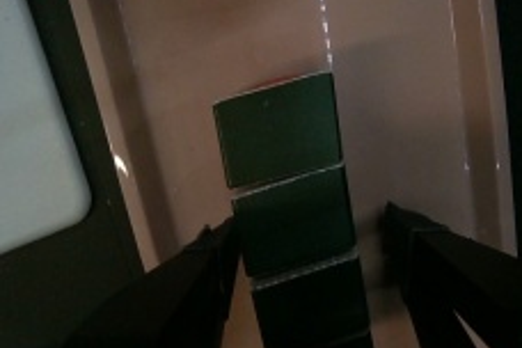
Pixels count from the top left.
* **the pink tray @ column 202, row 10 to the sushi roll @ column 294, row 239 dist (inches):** 3.0
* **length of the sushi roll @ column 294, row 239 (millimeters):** 36
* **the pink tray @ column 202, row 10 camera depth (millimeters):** 139
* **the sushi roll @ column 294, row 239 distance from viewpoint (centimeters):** 12.0
